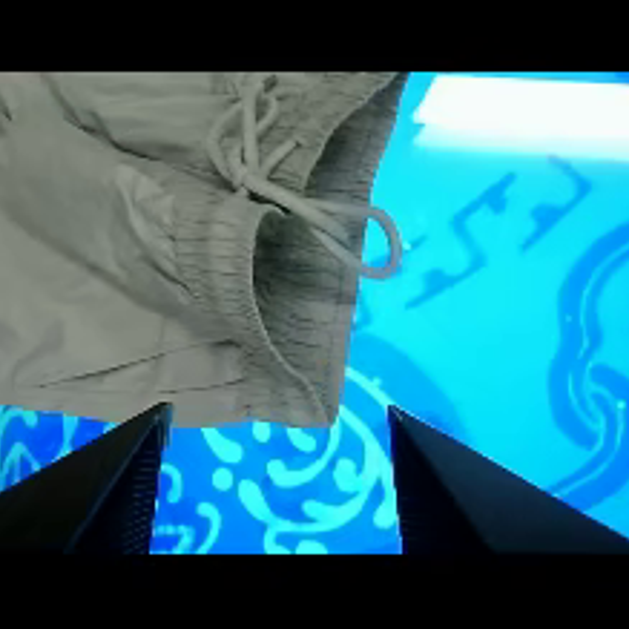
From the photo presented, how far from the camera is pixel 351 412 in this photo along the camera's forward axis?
1.204ft

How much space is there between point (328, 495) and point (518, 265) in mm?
161

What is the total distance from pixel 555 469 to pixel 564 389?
0.136ft

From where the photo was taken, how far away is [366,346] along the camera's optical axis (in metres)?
0.368

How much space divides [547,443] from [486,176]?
144 millimetres

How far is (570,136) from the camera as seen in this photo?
355 mm

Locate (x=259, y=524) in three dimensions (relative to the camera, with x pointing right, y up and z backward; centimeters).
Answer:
(-3.1, -12.1, -37.2)

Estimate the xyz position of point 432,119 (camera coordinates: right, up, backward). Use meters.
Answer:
(0.064, 0.107, -0.371)

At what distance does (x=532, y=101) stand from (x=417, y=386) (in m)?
0.161

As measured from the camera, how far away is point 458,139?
1.204 feet

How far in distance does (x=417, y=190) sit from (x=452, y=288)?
0.188 ft

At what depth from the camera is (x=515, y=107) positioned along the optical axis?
1.190 feet

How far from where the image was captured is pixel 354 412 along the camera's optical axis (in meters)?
0.367

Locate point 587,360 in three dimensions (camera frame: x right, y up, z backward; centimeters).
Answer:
(13.8, -2.4, -34.4)

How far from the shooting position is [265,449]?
1.230 feet

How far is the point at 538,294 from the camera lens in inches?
13.82

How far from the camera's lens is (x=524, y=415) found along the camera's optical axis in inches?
13.69

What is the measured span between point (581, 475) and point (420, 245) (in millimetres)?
145
